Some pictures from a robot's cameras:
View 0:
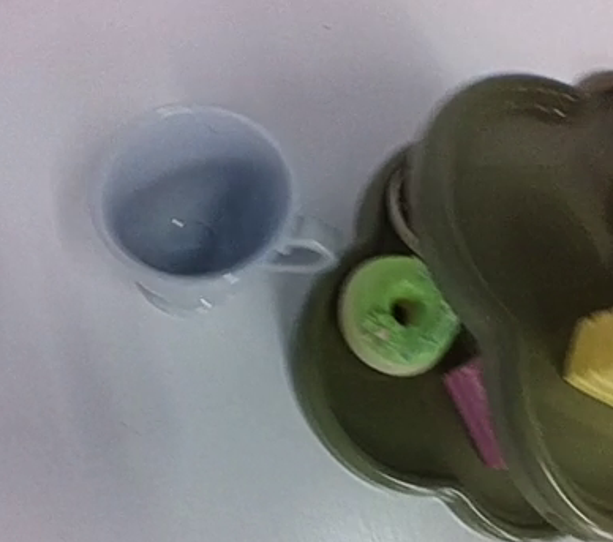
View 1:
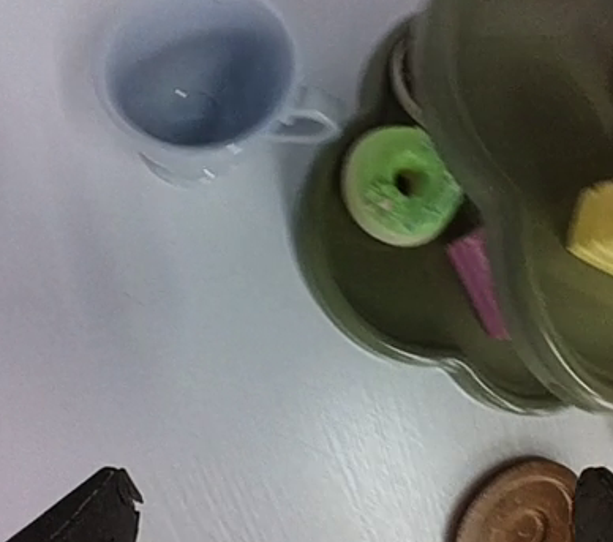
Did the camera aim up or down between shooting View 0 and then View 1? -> down
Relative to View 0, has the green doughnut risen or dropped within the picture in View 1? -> risen
